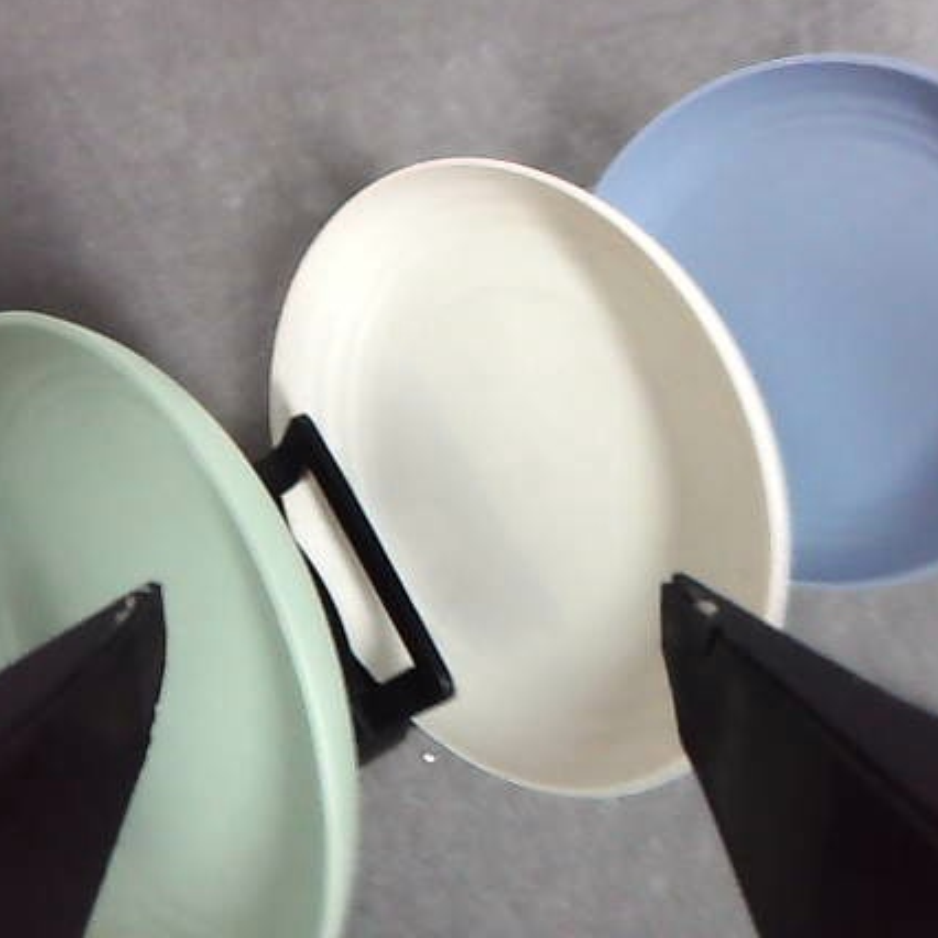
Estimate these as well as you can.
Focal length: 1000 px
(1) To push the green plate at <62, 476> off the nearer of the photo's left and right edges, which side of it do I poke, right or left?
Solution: Right.
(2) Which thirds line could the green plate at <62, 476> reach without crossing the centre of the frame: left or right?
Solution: Left.
